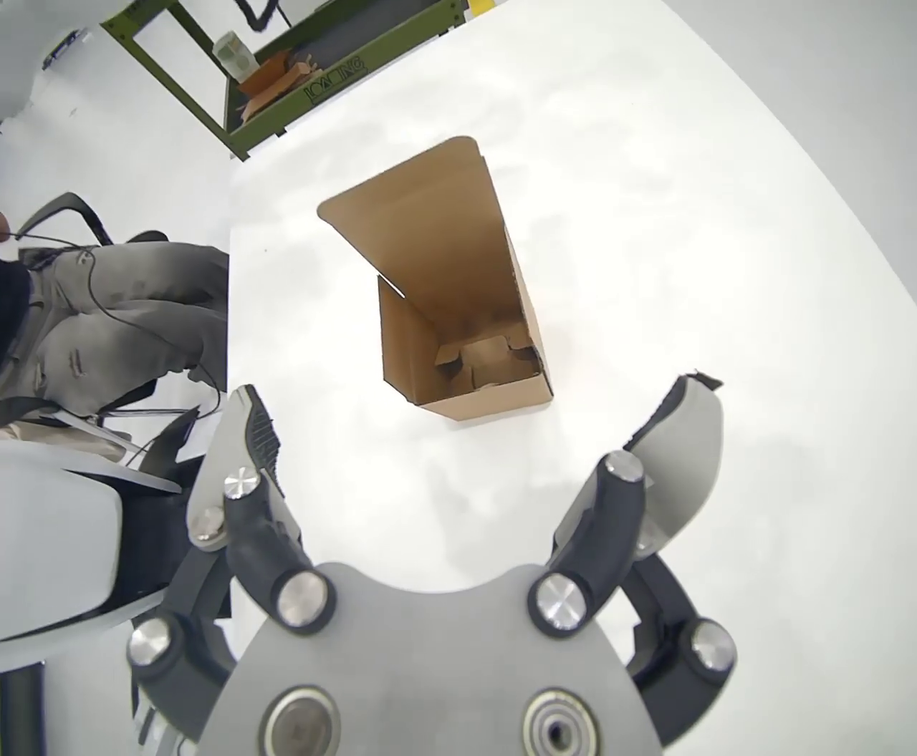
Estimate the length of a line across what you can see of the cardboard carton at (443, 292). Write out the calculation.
True size ≈ 10.1 cm
Opposite edges: (380, 318), (517, 263)
Size in pixels = √((517 - 380)² + (318 - 263)²) = 148 px
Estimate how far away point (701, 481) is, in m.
0.074
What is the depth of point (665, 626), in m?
0.070
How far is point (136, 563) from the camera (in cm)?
56.4
